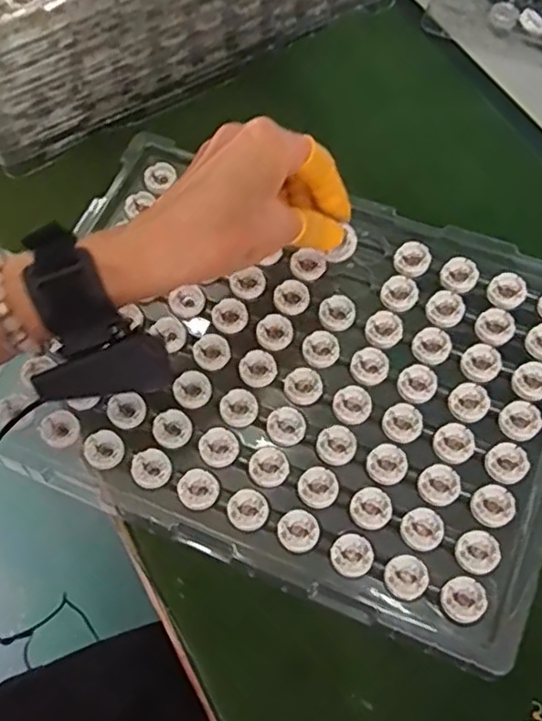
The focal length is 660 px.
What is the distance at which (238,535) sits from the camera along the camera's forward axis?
0.366 metres

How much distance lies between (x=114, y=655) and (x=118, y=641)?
0.042ft

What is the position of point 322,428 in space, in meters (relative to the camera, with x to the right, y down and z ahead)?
(0.031, 0.041, 0.392)

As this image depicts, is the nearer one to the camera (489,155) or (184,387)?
(184,387)

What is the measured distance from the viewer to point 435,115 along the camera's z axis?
52.0 centimetres

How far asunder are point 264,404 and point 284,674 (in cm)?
15.3

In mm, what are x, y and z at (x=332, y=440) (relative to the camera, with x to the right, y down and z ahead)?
(36, 48, 389)

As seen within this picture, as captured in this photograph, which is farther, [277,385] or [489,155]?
[489,155]

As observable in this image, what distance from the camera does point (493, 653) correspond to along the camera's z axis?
0.328 meters

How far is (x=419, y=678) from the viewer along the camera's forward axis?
13.19 inches

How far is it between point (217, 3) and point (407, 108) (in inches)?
6.28

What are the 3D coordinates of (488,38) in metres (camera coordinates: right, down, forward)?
(0.172, -0.254, 0.542)

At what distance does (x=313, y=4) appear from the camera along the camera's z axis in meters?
0.533

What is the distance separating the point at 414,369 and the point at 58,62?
0.311 metres

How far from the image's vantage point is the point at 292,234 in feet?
1.171

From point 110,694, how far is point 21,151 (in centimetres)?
38.9

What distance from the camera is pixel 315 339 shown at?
0.418m

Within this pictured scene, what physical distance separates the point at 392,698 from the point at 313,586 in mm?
69

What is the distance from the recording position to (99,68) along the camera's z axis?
47.2 centimetres

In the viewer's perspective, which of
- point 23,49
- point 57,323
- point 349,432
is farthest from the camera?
point 23,49

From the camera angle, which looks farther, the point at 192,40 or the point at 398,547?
the point at 192,40

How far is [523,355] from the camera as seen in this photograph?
0.410m

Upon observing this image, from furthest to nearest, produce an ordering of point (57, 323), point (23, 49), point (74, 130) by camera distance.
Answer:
point (74, 130) → point (23, 49) → point (57, 323)
